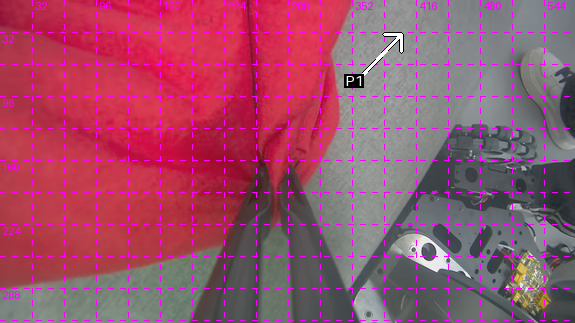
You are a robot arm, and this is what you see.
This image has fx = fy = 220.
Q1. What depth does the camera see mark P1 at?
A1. 13.8cm.

